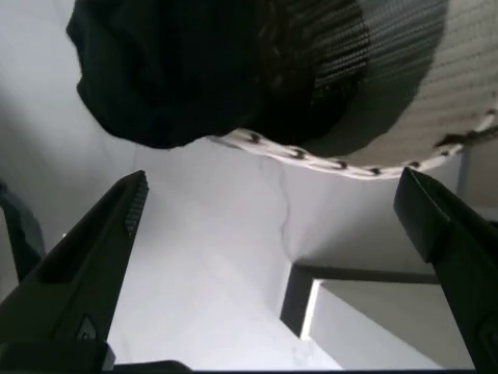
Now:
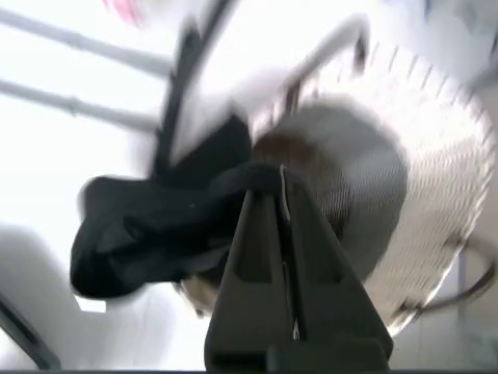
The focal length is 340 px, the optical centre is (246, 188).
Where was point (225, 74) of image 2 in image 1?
out of view
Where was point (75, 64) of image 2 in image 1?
out of view
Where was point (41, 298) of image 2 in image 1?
[0, 139]
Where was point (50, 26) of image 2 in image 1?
out of view
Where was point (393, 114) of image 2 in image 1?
out of view
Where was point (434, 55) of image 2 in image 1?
out of view
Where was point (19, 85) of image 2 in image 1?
out of view
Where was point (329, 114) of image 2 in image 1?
out of view
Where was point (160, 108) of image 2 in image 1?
out of view
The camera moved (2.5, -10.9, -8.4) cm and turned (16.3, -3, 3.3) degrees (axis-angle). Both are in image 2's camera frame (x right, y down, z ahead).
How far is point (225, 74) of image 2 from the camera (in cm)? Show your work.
Same point in image 1: out of view, so can't triangulate
Depth: about 83.3 cm
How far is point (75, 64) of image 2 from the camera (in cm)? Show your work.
Same point in image 1: out of view, so can't triangulate
Depth: about 70.7 cm
